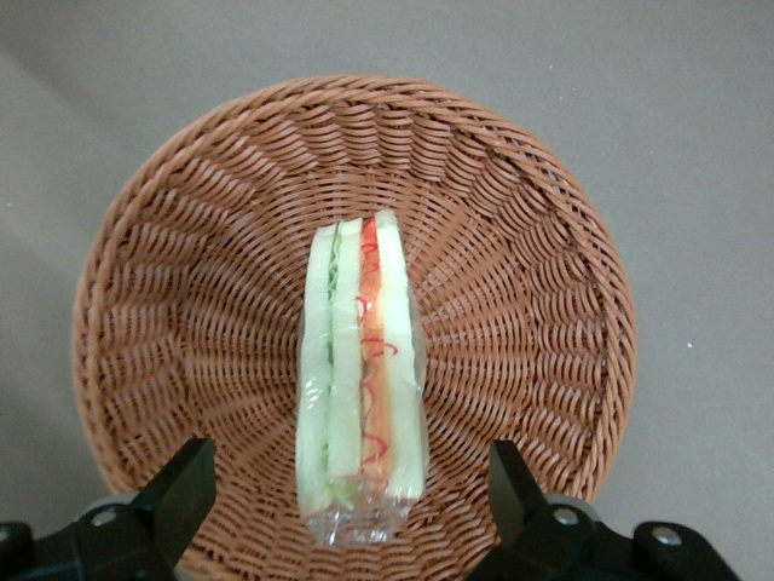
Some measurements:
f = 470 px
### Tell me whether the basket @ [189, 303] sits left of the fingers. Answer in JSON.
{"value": true}

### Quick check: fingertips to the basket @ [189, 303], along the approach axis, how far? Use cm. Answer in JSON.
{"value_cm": 12.5}

